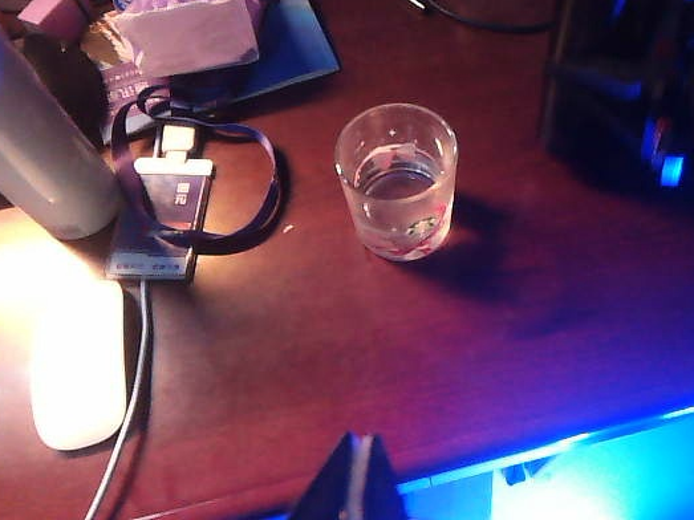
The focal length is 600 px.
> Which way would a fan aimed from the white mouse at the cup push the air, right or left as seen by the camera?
Right
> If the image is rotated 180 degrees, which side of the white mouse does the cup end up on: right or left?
Left
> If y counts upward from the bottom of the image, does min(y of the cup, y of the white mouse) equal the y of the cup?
No
